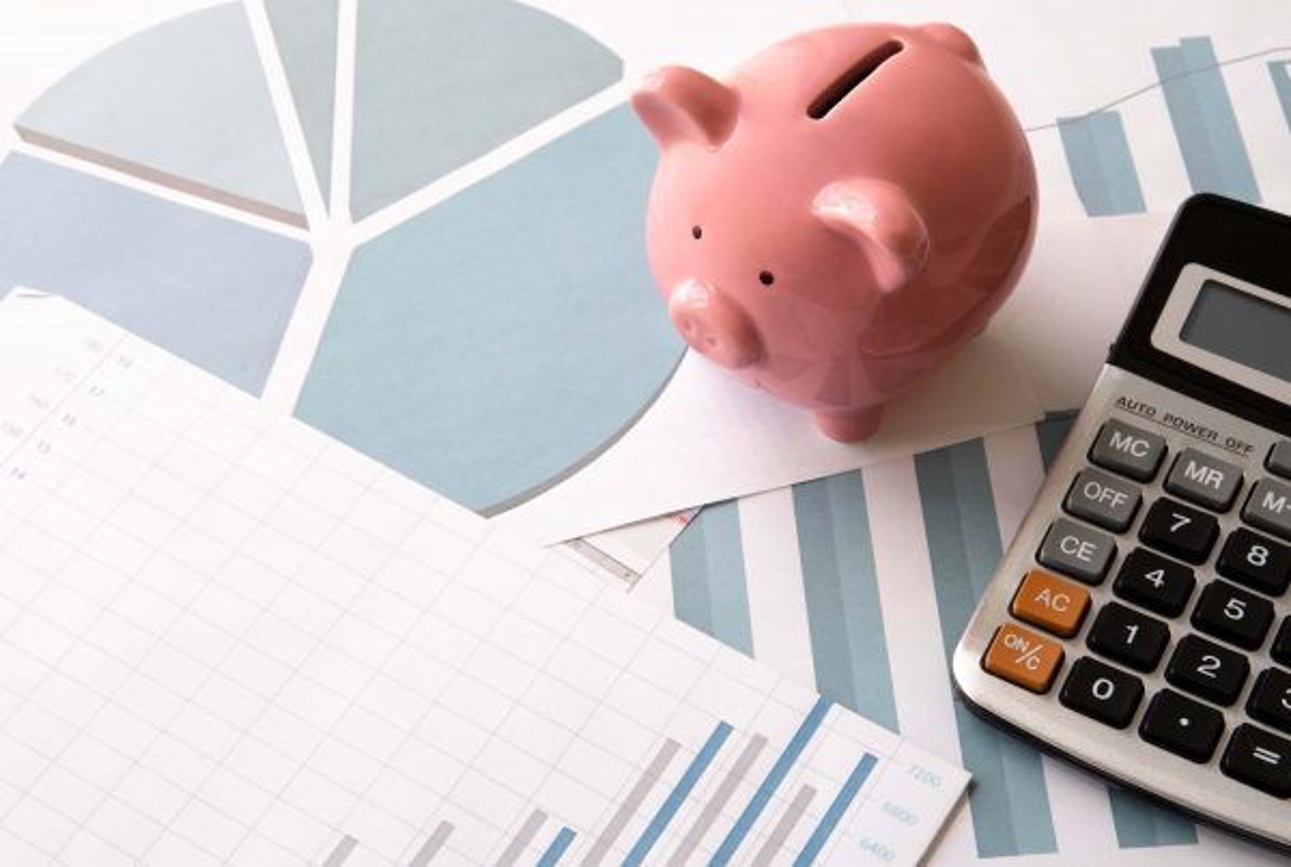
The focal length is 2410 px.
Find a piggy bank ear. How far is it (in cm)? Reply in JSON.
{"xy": [876, 226], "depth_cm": 52.0}
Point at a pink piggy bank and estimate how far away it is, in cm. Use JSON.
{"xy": [835, 214], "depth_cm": 52.7}
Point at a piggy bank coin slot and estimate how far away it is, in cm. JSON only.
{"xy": [853, 80], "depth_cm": 54.6}
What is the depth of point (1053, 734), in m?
0.55
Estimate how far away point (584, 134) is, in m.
0.66
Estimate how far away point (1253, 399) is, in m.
0.58
